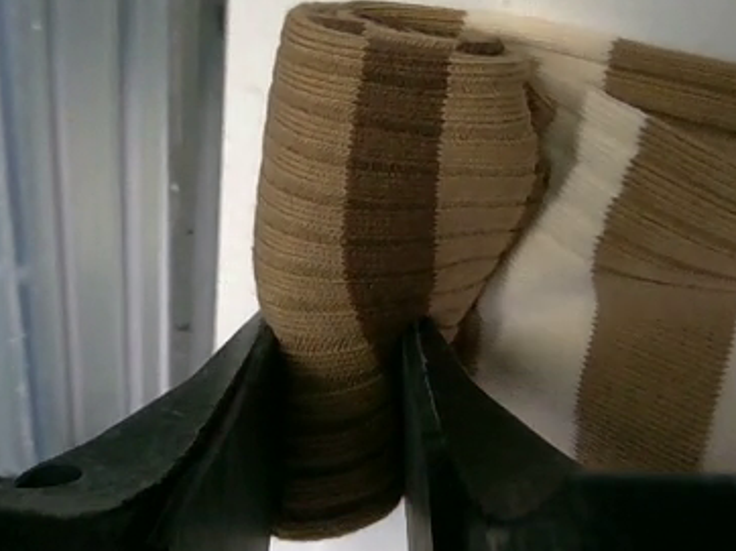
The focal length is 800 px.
Estimate the distance that separates the metal rail @ column 92, row 53 and the brown sock @ column 397, row 175. Measure in millimetres.
Answer:
111mm
Tell me if the brown sock @ column 397, row 175 is farther away than the metal rail @ column 92, row 53. Reply YES or NO.
Answer:
NO
Depth of the spot at column 232, row 78 from the viewer? Measure in millimetres.
Answer:
173mm
